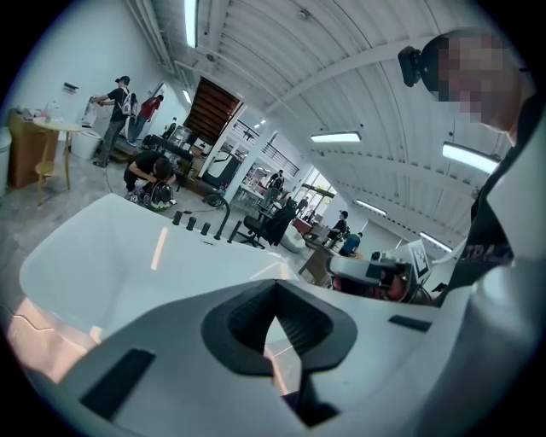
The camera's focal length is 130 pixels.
What's the z-distance of the spot at pixel (x=287, y=240) from the camera, in meters? Round it. Digits only.
3.2
Which lies at a shorter distance from the camera: the spot at pixel (x=330, y=157) or the spot at pixel (x=373, y=144)?
spot at pixel (x=373, y=144)
Okay, how far behind the spot at pixel (x=290, y=205) does the spot at pixel (x=231, y=178) sit, in meters? Round it. Digits only.
1.2
Where along the depth axis is the spot at pixel (x=333, y=123), counting from the camera, in meters? Round it. Digits only.
2.0
